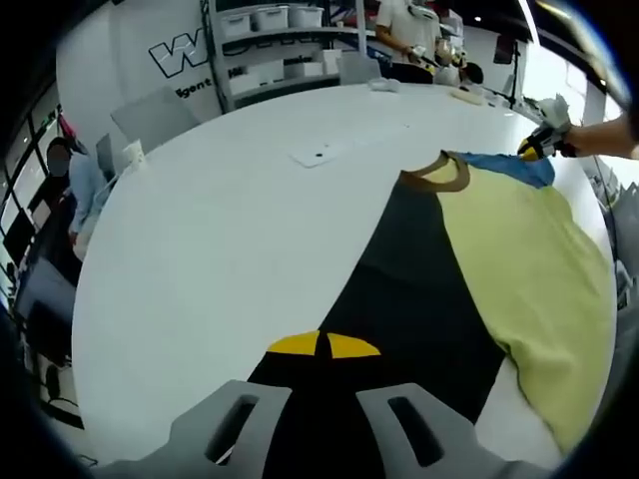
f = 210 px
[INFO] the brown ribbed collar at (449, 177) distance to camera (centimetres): 23.7
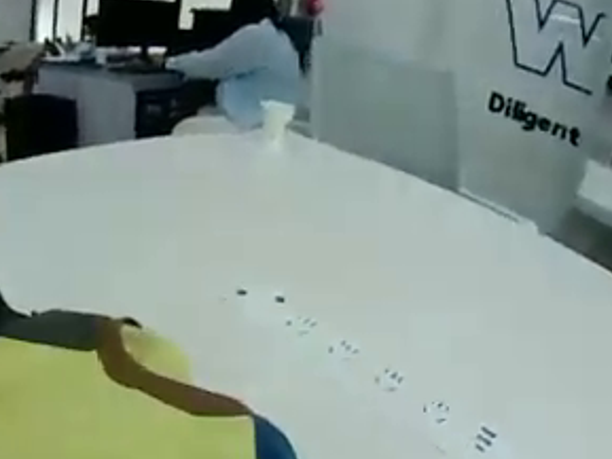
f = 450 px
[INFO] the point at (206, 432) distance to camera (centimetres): 20.1
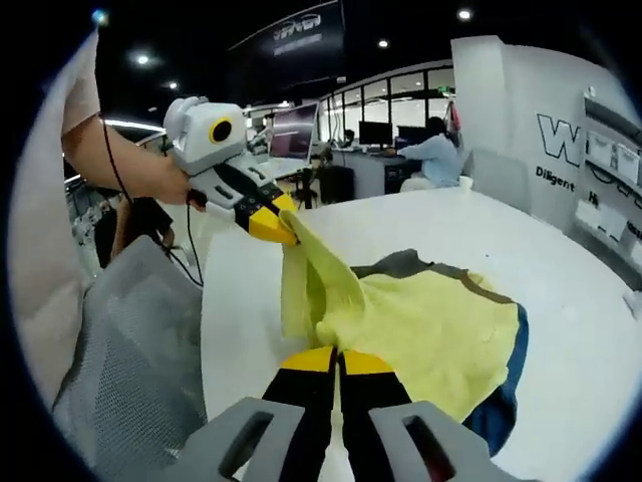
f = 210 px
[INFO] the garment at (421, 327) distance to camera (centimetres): 25.9
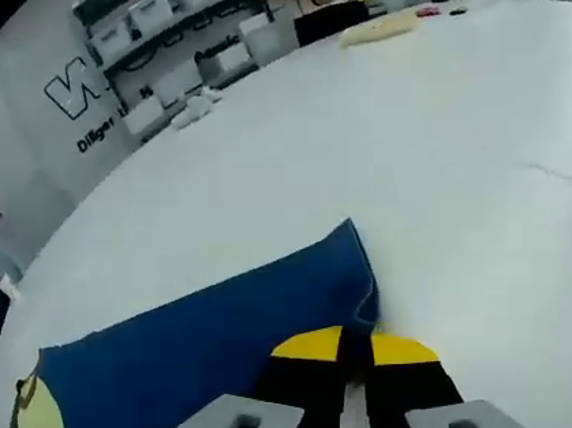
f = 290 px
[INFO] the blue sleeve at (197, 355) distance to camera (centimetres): 15.9
